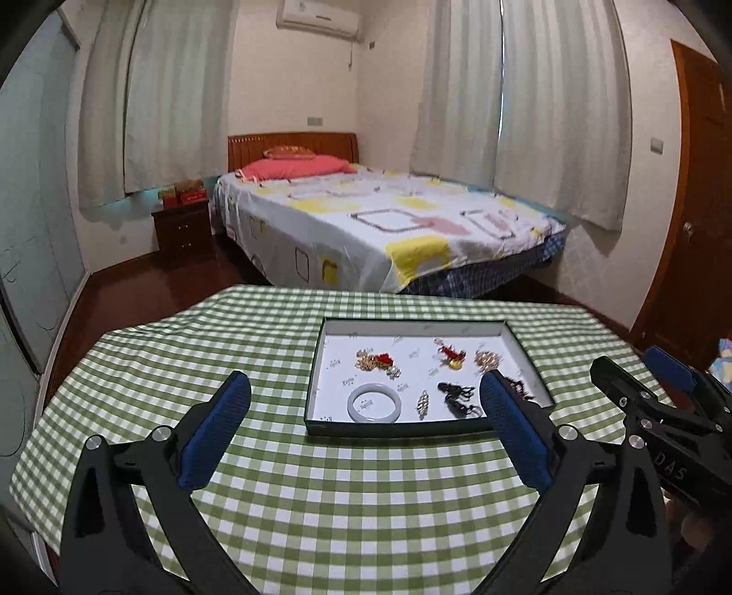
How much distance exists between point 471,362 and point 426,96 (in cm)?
218.9

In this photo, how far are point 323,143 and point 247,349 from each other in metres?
2.632

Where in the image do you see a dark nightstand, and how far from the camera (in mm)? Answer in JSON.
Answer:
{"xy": [183, 229], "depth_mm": 1748}

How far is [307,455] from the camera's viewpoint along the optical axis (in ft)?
0.924

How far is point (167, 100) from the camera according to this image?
1389 millimetres

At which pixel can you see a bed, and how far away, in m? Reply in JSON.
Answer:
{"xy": [389, 220], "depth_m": 0.869}

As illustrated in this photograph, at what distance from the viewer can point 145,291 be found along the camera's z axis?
4.977ft

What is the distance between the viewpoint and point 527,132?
1351 millimetres

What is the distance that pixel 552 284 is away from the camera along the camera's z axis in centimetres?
160.2

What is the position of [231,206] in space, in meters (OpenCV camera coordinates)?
(-0.906, -0.598, 1.676)

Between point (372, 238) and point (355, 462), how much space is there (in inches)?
21.63

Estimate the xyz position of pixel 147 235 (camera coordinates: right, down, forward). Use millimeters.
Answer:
(-1862, -517, 1832)

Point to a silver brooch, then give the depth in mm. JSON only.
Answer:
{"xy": [423, 402], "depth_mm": 354}

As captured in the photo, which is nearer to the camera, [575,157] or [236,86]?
[575,157]

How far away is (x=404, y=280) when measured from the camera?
0.664 meters

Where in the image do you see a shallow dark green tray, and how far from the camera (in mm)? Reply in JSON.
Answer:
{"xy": [403, 428], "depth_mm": 295}

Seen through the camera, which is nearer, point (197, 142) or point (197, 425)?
point (197, 425)

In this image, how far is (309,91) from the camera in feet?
7.225

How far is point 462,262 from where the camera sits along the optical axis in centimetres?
80.8

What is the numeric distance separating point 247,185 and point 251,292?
4.414 feet

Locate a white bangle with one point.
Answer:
[374,402]

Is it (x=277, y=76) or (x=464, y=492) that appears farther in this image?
(x=277, y=76)
